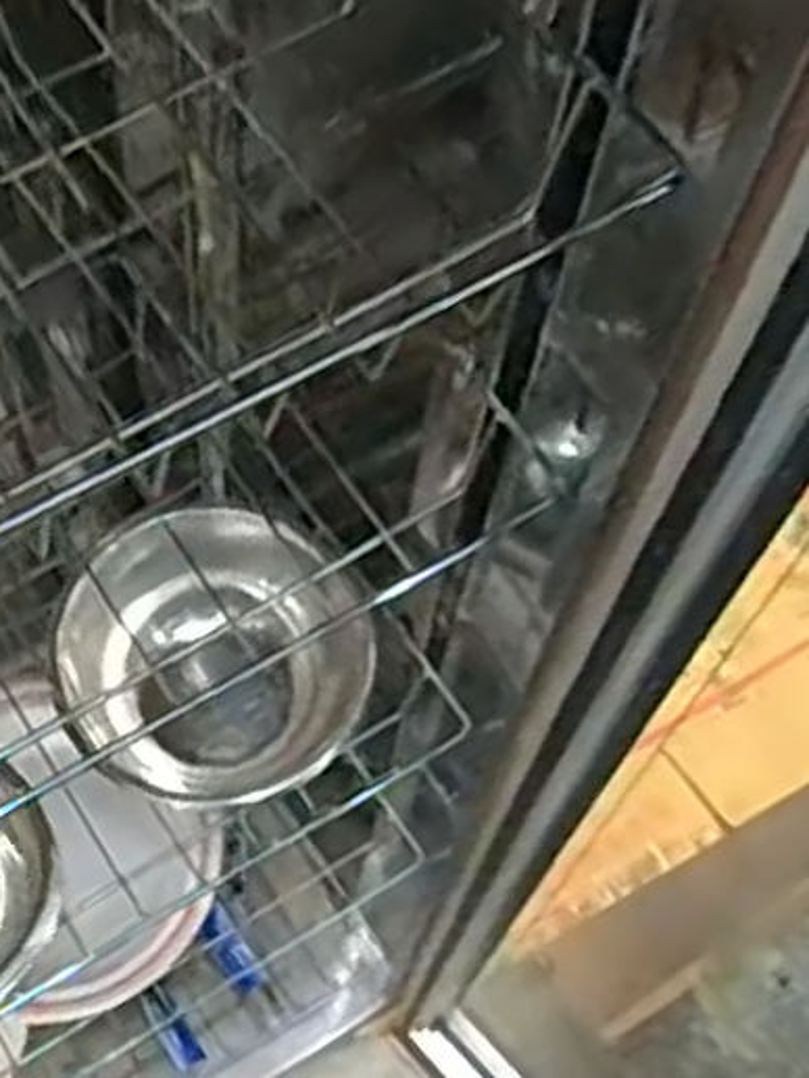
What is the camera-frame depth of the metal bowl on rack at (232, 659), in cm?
78.0
